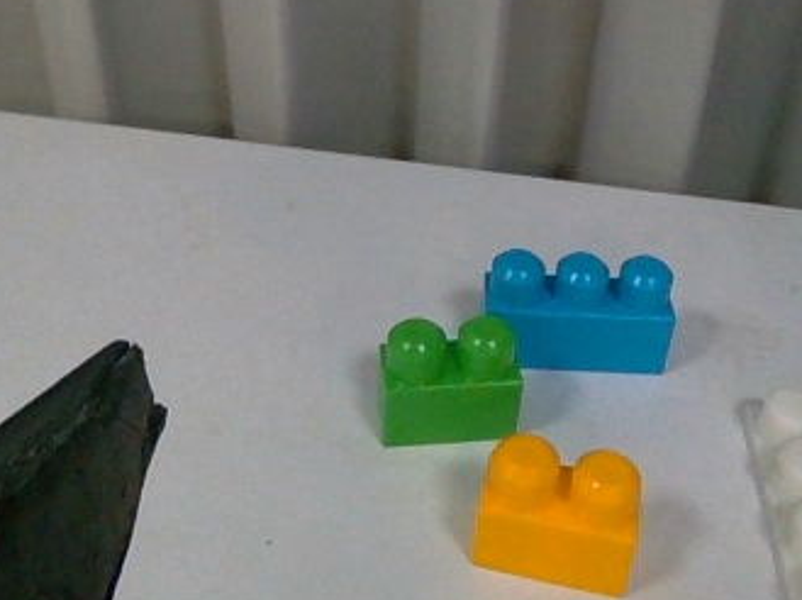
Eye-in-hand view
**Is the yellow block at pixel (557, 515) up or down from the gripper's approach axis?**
down

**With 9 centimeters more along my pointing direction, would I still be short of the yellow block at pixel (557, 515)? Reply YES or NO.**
YES

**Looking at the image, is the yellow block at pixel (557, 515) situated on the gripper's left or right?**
right

